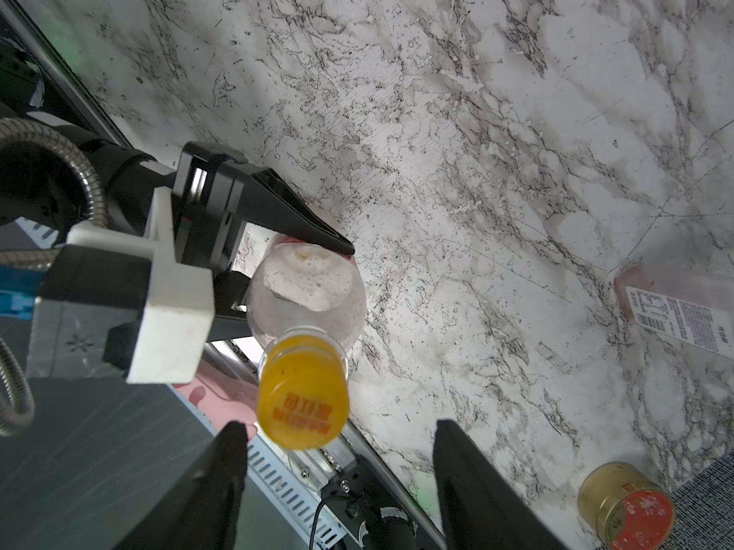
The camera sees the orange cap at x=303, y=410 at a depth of 4 in.
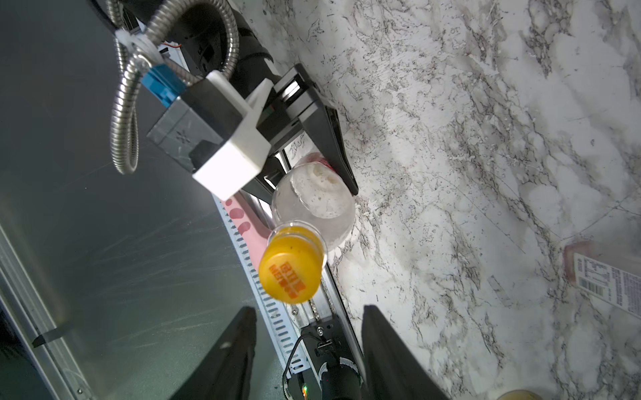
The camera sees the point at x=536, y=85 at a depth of 12 in.
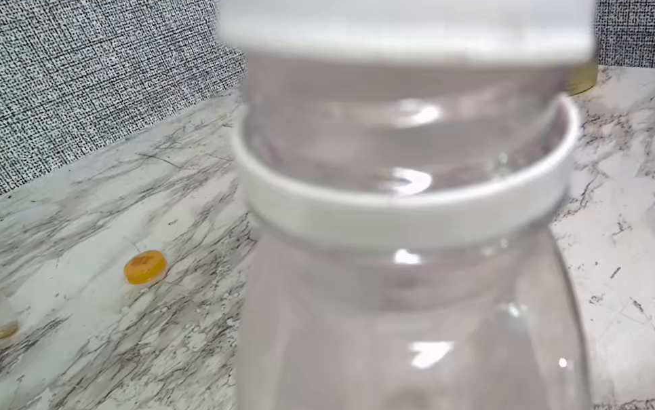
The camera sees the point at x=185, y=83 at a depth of 31 in.
